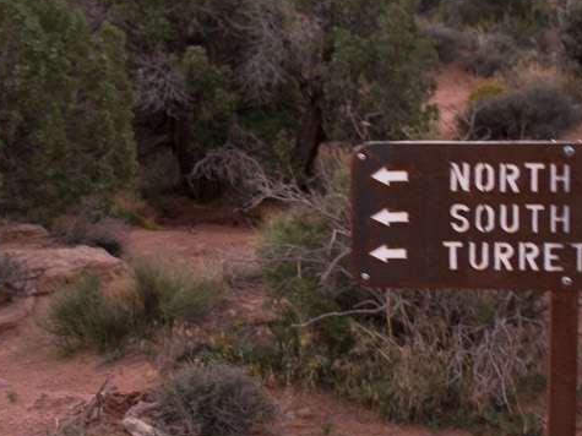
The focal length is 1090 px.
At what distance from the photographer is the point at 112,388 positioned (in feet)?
21.9

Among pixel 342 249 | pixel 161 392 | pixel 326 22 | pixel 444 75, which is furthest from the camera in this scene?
pixel 444 75

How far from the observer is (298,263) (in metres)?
7.47

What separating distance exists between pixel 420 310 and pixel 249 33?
22.9ft

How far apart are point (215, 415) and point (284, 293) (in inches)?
64.9

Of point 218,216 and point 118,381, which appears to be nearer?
point 118,381

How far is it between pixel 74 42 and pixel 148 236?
226 cm

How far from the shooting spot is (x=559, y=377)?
11.1 ft

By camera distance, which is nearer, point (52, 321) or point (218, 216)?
point (52, 321)

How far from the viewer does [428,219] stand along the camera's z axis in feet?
10.5

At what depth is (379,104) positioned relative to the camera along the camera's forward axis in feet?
41.5

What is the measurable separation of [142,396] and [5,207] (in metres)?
4.19

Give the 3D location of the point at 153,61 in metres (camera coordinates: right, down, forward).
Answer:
(-1.66, -1.89, 12.96)

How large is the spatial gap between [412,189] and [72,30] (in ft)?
25.8

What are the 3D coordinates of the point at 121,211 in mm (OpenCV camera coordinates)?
(-1935, -76, 12355)

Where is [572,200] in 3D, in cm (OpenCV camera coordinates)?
(81, -5, 319)

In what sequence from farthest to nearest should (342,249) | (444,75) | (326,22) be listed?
(444,75)
(326,22)
(342,249)

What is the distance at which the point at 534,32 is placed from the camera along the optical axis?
23.2m

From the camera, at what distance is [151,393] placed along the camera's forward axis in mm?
6497

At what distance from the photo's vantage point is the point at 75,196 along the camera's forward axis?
34.1 feet

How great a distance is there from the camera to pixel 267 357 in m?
7.26

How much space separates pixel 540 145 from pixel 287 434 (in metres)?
3.72
